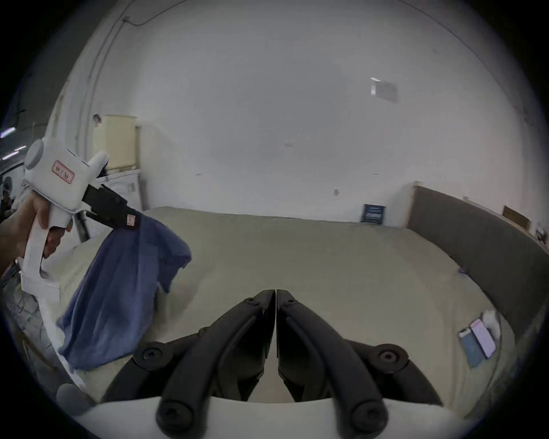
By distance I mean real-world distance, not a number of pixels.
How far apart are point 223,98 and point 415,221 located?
4.989 feet

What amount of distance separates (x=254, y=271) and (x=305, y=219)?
0.601 meters

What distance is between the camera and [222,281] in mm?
444

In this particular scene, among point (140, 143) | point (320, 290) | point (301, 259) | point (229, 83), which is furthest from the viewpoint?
point (140, 143)

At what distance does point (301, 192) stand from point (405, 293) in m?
0.813

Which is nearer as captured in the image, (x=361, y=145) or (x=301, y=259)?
(x=301, y=259)

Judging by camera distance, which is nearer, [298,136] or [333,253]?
[333,253]

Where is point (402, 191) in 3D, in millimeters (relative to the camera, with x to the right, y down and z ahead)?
(912, -200, 919)

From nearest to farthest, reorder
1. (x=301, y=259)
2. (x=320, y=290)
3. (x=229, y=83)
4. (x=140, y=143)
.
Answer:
(x=320, y=290) < (x=301, y=259) < (x=229, y=83) < (x=140, y=143)

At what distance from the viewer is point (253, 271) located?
0.501 m

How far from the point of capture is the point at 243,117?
91.0cm

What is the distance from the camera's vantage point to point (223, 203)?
1.120 metres

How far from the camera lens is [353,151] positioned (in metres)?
0.895

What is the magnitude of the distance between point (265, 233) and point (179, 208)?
82.1 centimetres

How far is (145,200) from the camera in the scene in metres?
1.217

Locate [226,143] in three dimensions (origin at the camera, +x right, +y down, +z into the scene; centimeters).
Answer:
(-32.1, -50.8, 98.1)

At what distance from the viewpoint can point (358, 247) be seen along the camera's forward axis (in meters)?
0.660

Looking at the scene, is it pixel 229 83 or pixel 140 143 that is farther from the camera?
pixel 140 143

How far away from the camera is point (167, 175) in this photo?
1.107 m

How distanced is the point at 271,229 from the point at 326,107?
82.7 cm

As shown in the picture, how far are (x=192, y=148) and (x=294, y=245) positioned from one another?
986mm

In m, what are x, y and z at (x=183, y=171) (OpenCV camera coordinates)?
(-0.693, -0.372, 1.080)

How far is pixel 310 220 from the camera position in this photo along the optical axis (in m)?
0.987
